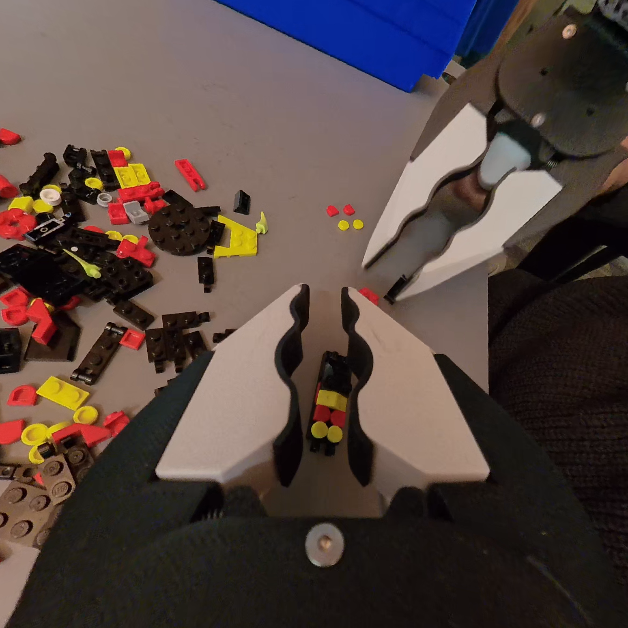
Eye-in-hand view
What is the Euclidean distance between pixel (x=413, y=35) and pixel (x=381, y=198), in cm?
19.7 centimetres
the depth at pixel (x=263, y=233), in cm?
21.5 centimetres
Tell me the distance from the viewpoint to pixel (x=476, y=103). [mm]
172 millimetres
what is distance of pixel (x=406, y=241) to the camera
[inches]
10.3 inches
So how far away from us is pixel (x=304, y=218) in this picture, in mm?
235 millimetres
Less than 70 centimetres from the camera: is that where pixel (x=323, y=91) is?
Yes
